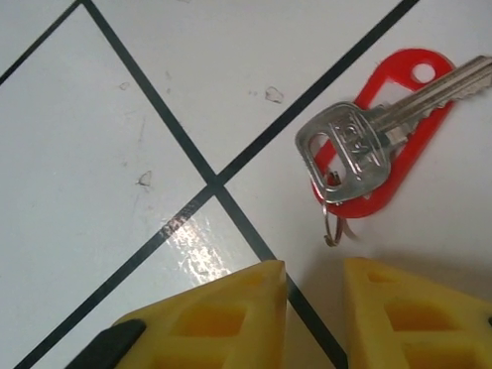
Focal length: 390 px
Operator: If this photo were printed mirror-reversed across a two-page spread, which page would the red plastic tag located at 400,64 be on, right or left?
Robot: left
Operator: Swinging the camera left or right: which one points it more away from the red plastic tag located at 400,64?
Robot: left
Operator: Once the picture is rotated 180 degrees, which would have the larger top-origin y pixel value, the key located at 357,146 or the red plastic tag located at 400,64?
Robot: the red plastic tag
